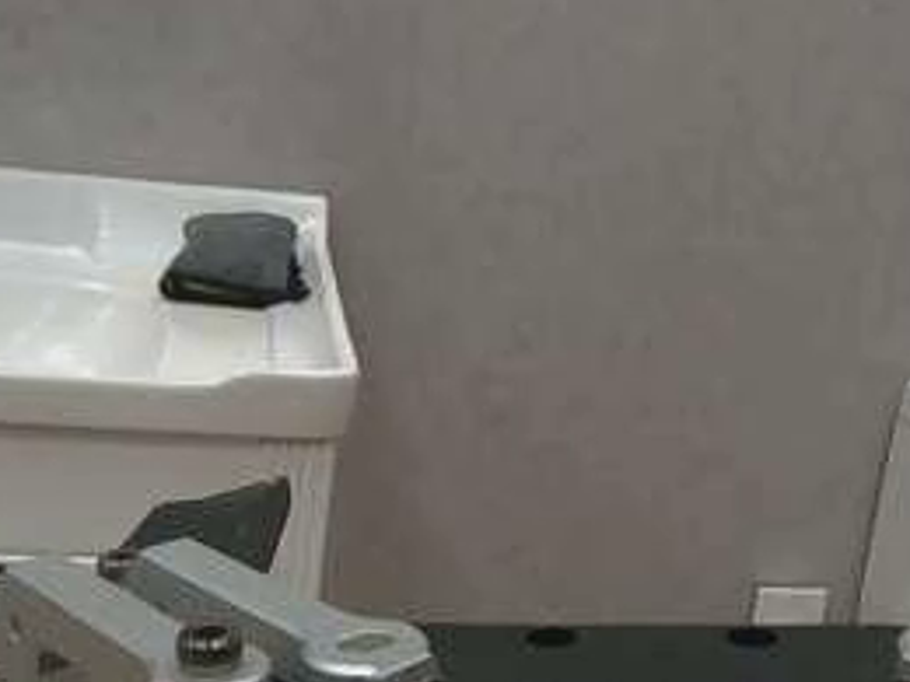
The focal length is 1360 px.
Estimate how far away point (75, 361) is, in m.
1.108
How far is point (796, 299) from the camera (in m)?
1.472
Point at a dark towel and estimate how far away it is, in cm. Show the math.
Pixel: (236, 260)
Edge pixels: (173, 260), (295, 260)
Apparent size = 295 - 173 = 122 px
Actual size ≈ 10.5 cm
Depth = focal length * actual size / apparent size = 1360 * 10.5 / 122 = 117.0 cm
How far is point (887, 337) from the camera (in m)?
1.504
